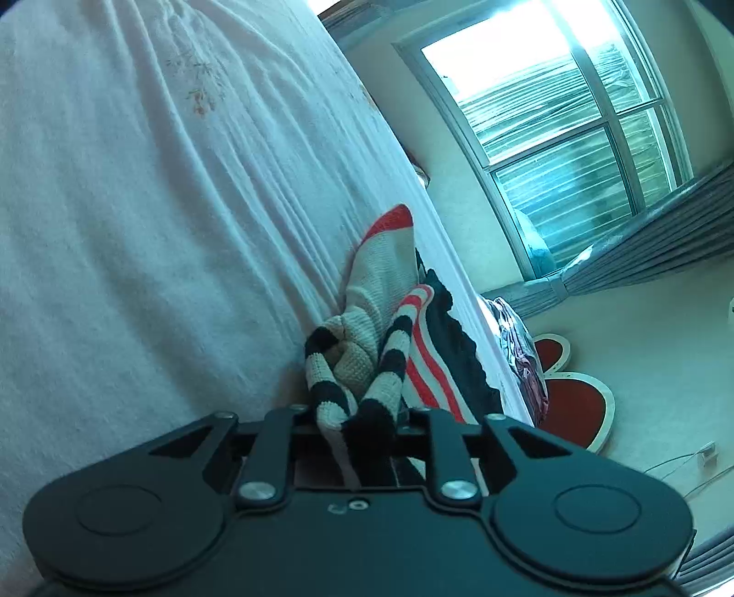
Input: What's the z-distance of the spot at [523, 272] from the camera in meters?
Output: 2.00 meters
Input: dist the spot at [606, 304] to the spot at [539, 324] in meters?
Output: 0.51 meters
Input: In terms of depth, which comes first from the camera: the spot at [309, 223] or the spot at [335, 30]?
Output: the spot at [309, 223]
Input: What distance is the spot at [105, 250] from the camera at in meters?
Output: 0.08 meters
